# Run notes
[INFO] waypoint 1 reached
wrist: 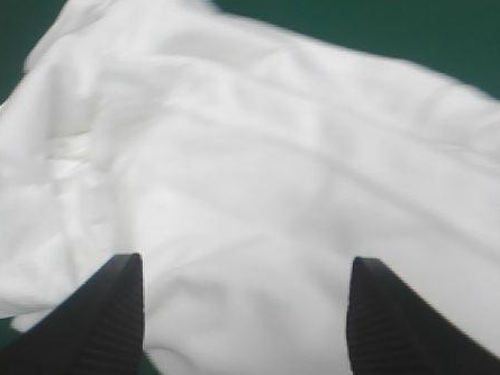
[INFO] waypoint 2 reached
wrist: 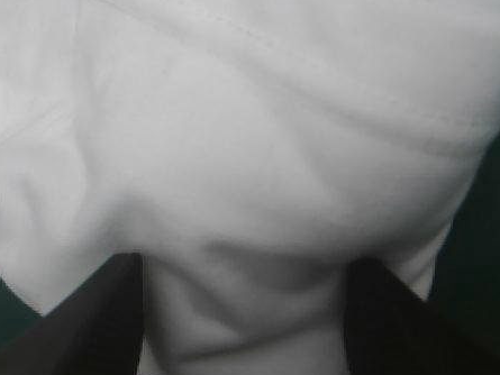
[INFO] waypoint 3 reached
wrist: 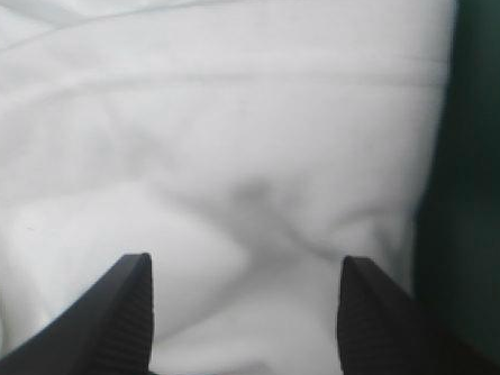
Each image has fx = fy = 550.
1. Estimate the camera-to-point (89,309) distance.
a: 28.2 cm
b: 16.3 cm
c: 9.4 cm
c
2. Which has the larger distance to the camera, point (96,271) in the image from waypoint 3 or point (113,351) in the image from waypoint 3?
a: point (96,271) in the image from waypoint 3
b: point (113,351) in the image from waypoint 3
a
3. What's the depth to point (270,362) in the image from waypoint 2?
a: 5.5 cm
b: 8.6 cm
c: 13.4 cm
c
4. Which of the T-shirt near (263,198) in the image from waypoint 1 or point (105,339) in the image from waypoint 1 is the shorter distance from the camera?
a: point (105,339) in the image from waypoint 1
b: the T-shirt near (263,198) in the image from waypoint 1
a
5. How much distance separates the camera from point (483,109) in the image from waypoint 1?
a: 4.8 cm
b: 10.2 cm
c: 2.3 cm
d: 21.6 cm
d
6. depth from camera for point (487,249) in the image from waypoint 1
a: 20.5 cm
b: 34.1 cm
a
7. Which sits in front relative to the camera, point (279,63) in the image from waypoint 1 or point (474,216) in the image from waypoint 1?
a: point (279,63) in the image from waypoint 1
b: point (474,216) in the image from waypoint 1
b
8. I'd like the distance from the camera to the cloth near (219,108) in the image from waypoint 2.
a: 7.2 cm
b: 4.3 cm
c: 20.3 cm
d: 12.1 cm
d
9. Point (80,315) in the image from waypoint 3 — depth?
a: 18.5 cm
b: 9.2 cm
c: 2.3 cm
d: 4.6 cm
b
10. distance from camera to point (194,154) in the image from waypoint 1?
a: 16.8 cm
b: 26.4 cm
b
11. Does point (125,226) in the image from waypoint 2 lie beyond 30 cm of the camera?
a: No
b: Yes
a
